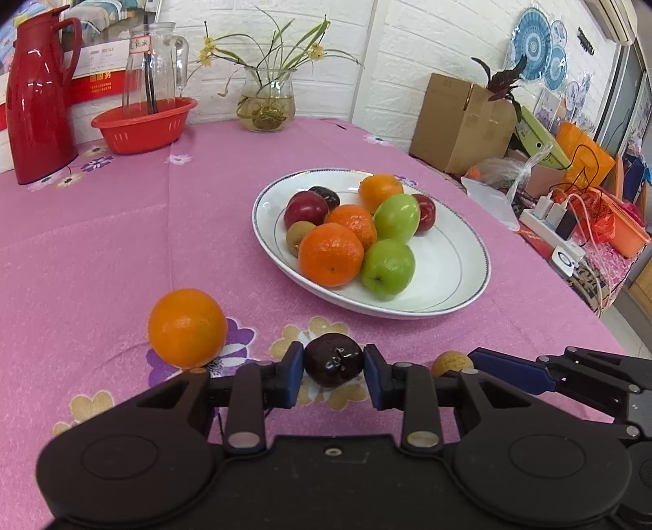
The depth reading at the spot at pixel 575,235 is 23 in.
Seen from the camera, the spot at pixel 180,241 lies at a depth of 9 in.
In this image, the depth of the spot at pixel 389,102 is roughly 26 in.
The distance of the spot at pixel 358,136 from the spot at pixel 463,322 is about 18 in.
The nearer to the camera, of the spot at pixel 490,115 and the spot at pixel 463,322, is the spot at pixel 463,322.
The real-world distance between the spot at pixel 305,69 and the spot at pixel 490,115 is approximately 19 in.
